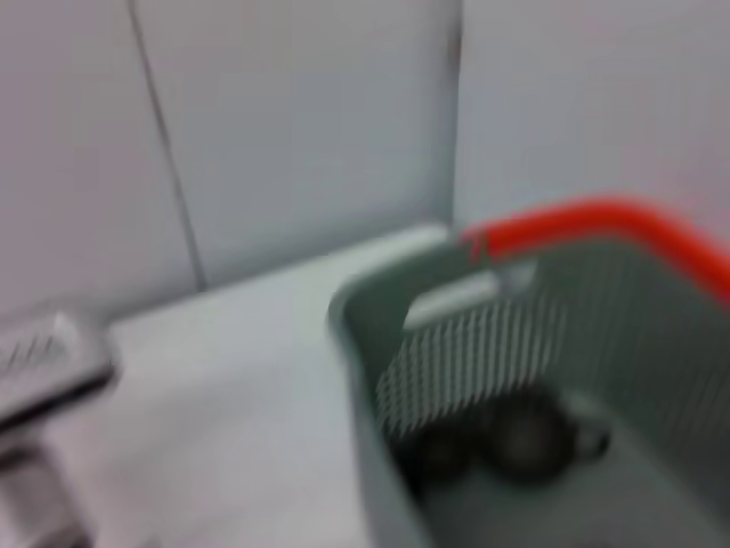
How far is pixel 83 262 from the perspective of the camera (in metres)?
0.68

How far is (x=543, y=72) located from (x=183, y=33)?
32.4 cm

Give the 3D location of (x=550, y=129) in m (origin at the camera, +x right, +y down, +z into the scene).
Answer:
(0.170, -0.142, 0.662)

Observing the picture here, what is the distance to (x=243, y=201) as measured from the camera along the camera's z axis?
721 mm

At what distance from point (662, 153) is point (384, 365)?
0.907 feet

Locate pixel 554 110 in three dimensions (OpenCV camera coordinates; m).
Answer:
(0.170, -0.156, 0.647)

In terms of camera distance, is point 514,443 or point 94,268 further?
point 94,268

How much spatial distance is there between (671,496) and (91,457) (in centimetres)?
46.7

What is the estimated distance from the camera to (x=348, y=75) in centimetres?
69.1

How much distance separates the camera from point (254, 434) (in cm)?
59.3

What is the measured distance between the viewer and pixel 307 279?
73.9 centimetres

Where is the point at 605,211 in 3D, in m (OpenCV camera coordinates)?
(0.166, -0.047, 0.496)

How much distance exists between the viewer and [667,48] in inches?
20.24

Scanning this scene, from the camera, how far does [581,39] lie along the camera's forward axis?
588 millimetres

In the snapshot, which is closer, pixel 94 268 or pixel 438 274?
pixel 438 274

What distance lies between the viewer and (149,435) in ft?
1.97

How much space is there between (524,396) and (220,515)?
0.26 meters

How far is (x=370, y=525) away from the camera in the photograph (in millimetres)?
514

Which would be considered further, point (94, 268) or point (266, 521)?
point (94, 268)

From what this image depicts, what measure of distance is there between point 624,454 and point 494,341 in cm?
13.7

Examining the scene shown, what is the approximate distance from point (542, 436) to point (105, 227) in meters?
0.44
